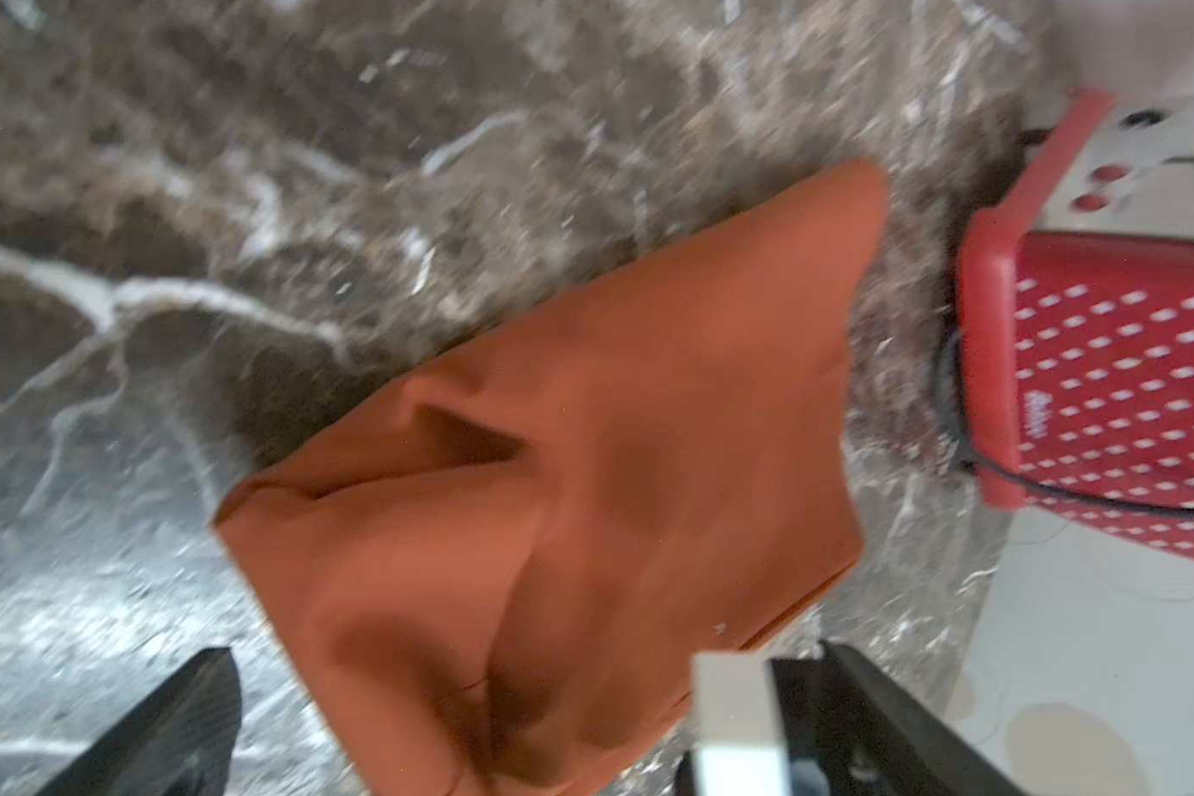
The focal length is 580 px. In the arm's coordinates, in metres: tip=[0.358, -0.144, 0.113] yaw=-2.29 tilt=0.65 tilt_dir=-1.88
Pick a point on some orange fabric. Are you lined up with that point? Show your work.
Orange fabric: at (572, 510)
Spot straight below the gripper: (373, 511)
Gap right in the image ≈ 0.082 m
Gap up in the image ≈ -0.032 m
Image right, in the arm's axes = (cos(yaw), sin(yaw)) = (cos(-2.29), sin(-2.29)) = (-0.659, -0.752)
Image up, in the arm's axes = (-sin(yaw), cos(yaw)) = (0.752, -0.659)
Move = gap right × image right + gap up × image up = 0.082 × (-0.659, -0.752) + (-0.032) × (0.752, -0.659) = (-0.078, -0.041) m
New position = tip + move = (0.358, -0.144) + (-0.078, -0.041) = (0.280, -0.185) m
Length of the move = √((-0.078)² + (-0.041)²) = 0.088 m
Lined up (within 0.02 m)? 0.088 ≥ 0.02, so no
